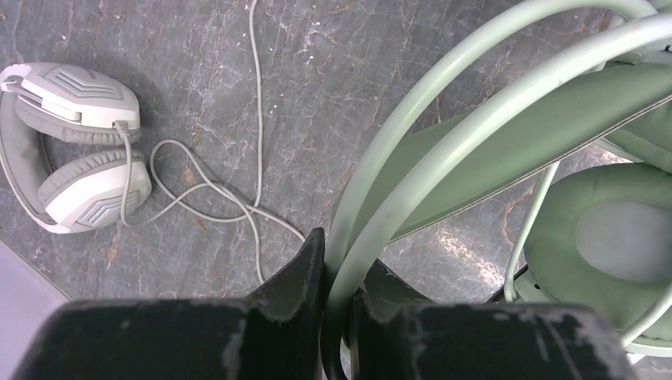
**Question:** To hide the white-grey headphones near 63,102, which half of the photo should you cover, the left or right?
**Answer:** left

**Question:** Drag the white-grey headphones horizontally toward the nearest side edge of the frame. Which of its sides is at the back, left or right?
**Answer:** right

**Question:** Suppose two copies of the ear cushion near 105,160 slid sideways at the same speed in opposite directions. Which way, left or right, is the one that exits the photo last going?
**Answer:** right

